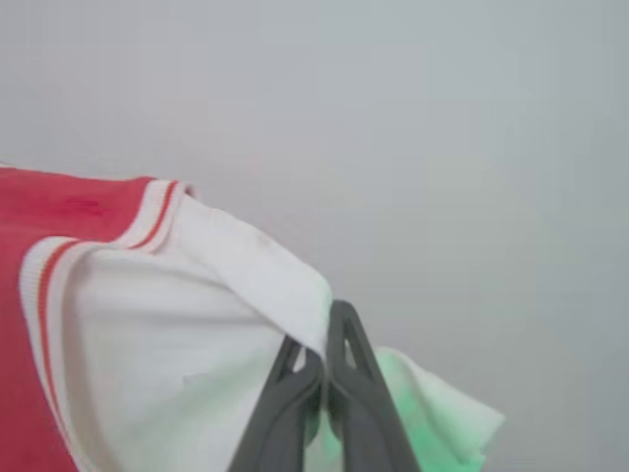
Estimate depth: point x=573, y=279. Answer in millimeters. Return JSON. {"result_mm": 271}
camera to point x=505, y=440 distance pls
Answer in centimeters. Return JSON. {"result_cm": 34.7}
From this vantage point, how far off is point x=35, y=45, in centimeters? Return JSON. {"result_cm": 26.6}
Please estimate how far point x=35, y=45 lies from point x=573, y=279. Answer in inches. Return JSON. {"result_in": 14.7}
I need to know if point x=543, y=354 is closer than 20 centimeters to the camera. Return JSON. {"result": false}
